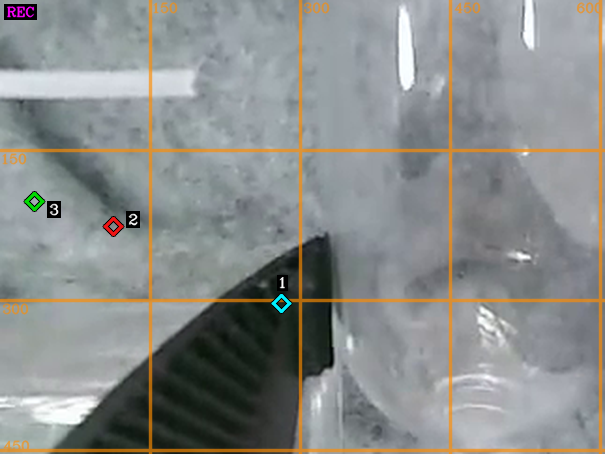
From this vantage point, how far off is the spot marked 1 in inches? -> Around 4.7 inches.
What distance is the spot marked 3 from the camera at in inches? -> Estimated at 5.8 inches.
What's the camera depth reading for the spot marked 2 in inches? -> Estimated at 5.8 inches.
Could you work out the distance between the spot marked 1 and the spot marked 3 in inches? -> Around 2.0 inches, point to point.
